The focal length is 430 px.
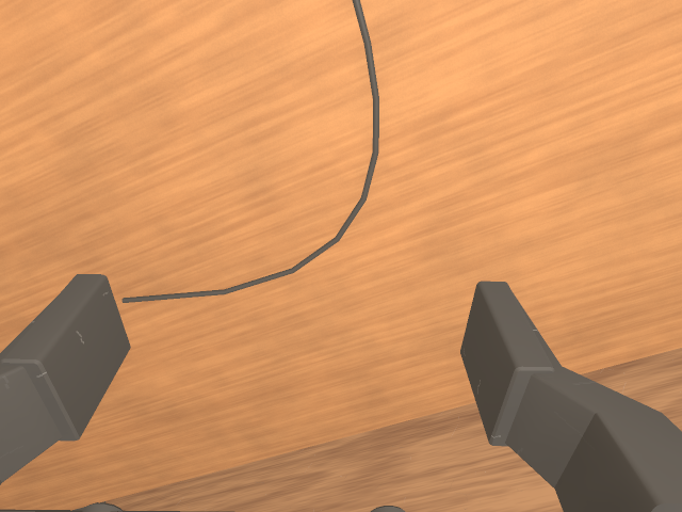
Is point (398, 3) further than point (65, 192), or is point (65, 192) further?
point (65, 192)

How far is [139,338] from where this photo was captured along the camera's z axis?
34.3 centimetres

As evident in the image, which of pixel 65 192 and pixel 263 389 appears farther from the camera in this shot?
pixel 263 389

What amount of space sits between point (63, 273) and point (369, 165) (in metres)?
0.23

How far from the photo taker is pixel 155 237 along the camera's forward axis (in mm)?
292

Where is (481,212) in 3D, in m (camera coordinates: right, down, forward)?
(0.094, -0.029, 0.287)

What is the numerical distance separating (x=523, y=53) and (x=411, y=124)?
69 millimetres

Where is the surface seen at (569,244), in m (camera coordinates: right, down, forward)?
(0.161, -0.008, 0.302)

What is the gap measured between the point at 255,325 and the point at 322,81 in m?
0.19

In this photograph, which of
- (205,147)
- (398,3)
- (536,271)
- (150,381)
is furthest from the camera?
(150,381)

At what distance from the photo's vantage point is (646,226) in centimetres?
29.5

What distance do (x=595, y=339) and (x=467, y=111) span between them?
23.1cm

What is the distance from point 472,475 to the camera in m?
0.55

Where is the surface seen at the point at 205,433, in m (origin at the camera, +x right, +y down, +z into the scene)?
(-0.131, 0.171, 0.414)

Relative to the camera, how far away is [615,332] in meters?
0.35

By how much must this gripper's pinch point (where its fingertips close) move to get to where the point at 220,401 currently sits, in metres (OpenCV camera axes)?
(-0.097, 0.116, 0.277)

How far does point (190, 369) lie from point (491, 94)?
0.31 m

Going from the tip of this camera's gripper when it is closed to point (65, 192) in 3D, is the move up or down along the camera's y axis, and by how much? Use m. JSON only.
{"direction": "up", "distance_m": 0.056}

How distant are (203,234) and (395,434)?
474mm

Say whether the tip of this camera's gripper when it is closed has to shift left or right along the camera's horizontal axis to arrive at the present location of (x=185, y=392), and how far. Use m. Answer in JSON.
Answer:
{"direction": "left", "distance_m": 0.125}

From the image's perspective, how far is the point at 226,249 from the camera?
29.8 cm

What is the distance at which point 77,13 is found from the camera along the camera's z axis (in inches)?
8.58

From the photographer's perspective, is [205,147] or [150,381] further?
[150,381]

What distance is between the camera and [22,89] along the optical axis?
9.35 inches

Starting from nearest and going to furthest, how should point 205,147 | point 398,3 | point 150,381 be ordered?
point 398,3 → point 205,147 → point 150,381

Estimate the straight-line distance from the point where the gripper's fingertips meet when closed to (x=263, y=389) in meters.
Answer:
0.29

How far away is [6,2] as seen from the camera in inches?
8.46
